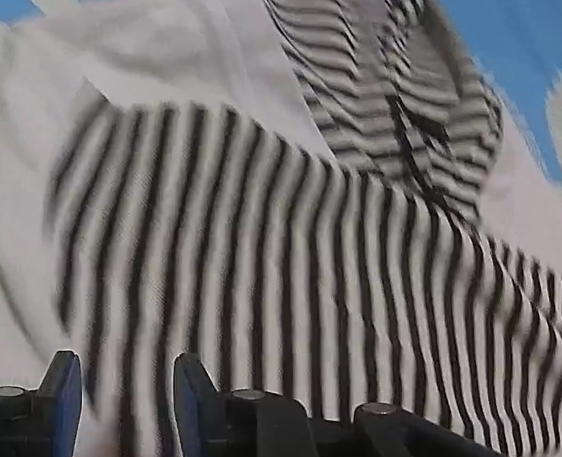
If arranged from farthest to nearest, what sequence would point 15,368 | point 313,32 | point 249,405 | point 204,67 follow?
point 313,32
point 204,67
point 15,368
point 249,405

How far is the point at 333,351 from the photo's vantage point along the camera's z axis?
29.5 cm

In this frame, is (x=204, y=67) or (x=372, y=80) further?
(x=372, y=80)

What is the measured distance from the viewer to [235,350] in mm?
269

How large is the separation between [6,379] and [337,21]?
0.319m

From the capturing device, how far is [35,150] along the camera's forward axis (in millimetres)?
268

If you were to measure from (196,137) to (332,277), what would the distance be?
0.333 feet

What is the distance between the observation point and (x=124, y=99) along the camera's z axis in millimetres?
300

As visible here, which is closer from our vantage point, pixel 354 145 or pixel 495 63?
pixel 354 145

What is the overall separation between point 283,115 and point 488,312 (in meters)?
0.176

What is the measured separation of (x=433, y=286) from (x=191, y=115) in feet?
0.565

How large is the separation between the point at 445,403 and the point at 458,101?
0.231 meters

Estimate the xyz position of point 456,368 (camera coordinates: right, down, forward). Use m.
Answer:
(0.104, 0.079, 0.331)

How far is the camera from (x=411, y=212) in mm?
358

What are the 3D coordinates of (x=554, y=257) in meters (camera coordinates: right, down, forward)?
(0.210, 0.021, 0.421)

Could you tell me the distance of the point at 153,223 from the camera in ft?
0.897

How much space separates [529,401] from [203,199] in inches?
9.53

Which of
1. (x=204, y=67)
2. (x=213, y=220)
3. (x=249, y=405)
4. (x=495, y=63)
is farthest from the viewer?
(x=495, y=63)

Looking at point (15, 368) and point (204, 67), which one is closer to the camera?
point (15, 368)

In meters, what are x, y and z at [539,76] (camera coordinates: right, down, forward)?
(0.279, -0.152, 0.575)

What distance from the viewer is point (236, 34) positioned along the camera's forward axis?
0.338 meters

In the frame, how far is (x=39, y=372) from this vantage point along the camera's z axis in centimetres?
22.7

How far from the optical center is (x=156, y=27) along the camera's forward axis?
0.317 meters
